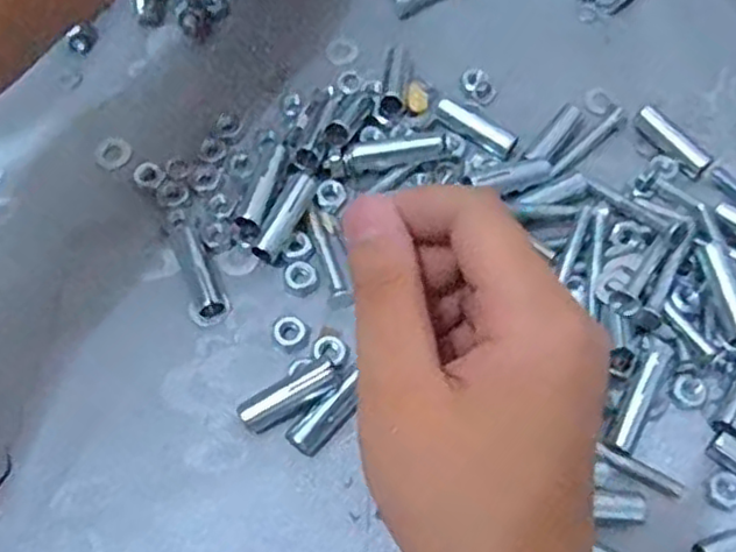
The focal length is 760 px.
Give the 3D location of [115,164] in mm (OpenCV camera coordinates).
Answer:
(-110, -48, 339)

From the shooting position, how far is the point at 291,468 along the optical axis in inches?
10.86

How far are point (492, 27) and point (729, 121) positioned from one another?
0.12 metres

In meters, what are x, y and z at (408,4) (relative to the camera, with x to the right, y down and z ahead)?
(0.020, -0.134, 0.386)

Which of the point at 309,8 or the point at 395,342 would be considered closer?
the point at 395,342

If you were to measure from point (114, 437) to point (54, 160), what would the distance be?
0.13 m

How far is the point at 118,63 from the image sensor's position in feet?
1.21

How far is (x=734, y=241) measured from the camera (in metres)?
0.31

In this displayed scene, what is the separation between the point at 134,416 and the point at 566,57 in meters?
0.26

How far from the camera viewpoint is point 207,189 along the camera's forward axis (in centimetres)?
33.2

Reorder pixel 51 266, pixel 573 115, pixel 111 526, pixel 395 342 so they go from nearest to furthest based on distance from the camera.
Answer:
pixel 395 342 < pixel 111 526 < pixel 51 266 < pixel 573 115

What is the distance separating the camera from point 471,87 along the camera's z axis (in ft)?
1.19

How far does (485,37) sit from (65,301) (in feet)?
0.76

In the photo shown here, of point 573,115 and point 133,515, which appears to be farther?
point 573,115

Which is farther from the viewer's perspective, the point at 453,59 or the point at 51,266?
the point at 453,59

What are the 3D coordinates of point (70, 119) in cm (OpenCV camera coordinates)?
(-13.4, -7.0, 35.1)

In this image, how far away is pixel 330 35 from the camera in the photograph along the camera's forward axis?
0.38 m

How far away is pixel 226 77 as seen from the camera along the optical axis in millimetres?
359

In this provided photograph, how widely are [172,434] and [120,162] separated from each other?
5.01 inches

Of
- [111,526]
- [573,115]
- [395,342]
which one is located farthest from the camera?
[573,115]

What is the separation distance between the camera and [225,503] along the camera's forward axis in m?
0.27

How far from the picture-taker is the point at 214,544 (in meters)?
0.27
